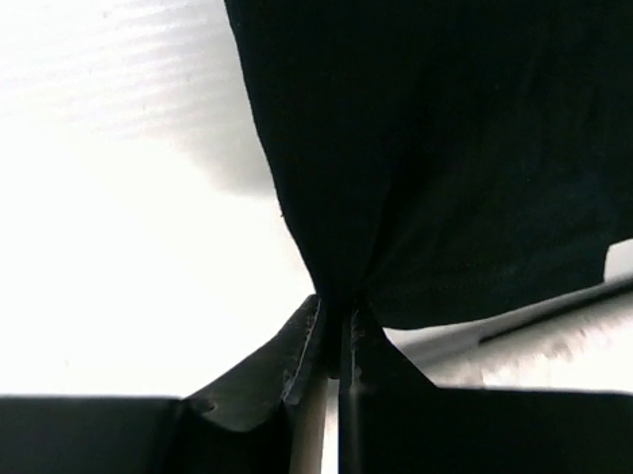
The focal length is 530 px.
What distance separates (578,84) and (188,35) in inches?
4.80

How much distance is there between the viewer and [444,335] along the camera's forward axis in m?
0.230

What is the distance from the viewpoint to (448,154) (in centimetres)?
16.7

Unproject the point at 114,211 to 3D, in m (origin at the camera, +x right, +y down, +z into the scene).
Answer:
(-0.063, -0.008, 0.170)

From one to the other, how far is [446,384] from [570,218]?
0.100 m

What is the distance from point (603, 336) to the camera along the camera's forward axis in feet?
0.818

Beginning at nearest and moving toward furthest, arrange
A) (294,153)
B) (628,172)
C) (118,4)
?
(118,4) → (294,153) → (628,172)

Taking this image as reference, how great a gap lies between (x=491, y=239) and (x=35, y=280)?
0.506 feet

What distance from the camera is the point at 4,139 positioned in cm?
15.3

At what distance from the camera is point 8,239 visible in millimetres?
168

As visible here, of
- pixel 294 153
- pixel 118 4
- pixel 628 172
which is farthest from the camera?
pixel 628 172

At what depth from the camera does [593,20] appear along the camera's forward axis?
0.521 ft

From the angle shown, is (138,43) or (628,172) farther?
(628,172)

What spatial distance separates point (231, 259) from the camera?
18.7 centimetres

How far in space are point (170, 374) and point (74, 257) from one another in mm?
61

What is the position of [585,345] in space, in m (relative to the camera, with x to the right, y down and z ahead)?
(0.132, 0.053, 0.249)

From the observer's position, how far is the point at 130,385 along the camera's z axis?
0.207 metres

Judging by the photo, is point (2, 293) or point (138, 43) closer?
point (138, 43)

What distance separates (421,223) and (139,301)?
101mm

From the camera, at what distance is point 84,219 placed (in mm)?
169

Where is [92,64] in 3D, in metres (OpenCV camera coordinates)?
(-0.060, -0.047, 0.147)

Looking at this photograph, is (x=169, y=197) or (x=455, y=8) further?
(x=169, y=197)

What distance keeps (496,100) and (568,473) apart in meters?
0.152
